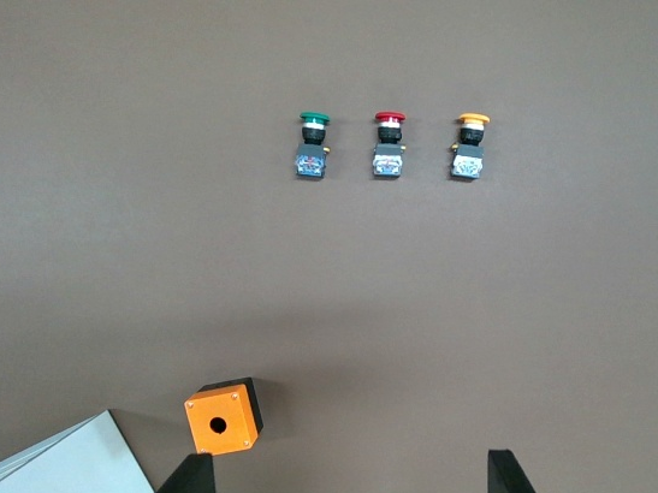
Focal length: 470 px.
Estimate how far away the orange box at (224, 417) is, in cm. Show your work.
Physical span ≈ 8.9 cm
Edges: (190, 425), (259, 410)
Span in pixels = √((259 - 190)² + (425 - 410)²) = 71 px
Depth = focal length × physical span / span in pixels = 470 × 8.9 / 71 = 58.9 cm
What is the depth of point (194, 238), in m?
0.630
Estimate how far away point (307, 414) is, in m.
0.661
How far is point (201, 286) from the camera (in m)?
0.638
